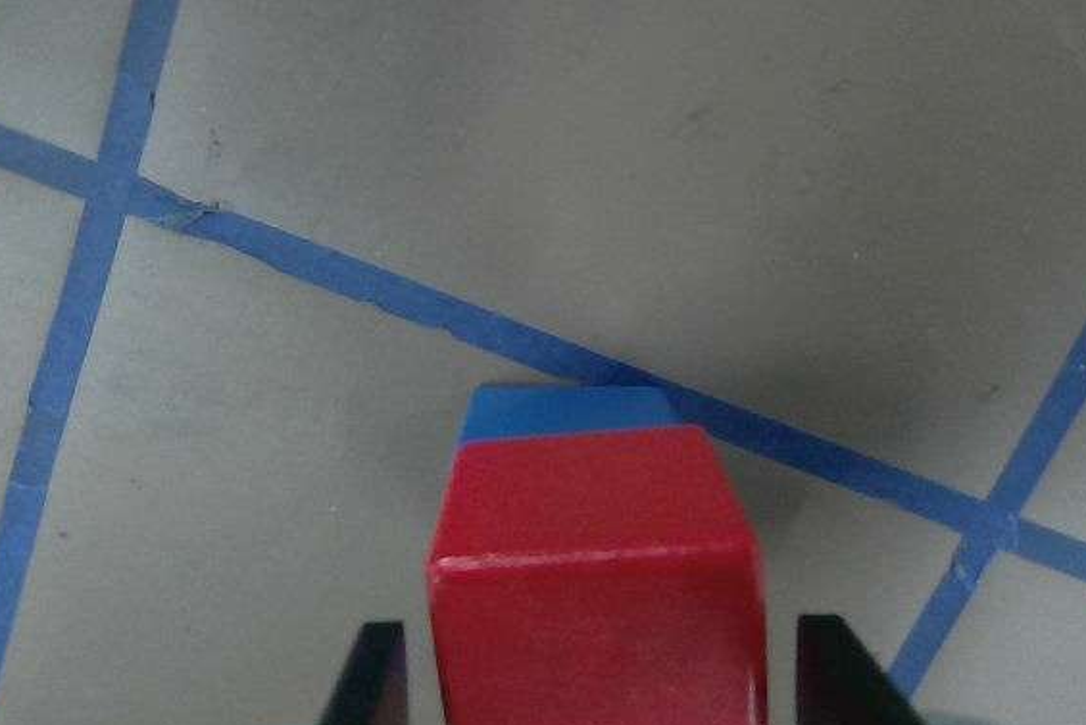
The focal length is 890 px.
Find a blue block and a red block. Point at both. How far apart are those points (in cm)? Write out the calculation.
Blue block: pixel (504, 412), depth ~ 20.3 cm
Red block: pixel (598, 591), depth ~ 13.1 cm
Difference in the image plane ~ 2.6 cm
Depth difference = 20.3 - 13.1 = 7.2 cm
Total distance = sqrt(difference in the image plane**2 + depth difference**2) = sqrt(2.6**2 + 7.2**2) = 7.7 cm
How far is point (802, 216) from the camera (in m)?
0.211
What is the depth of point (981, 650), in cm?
23.9
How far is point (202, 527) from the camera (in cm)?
23.4
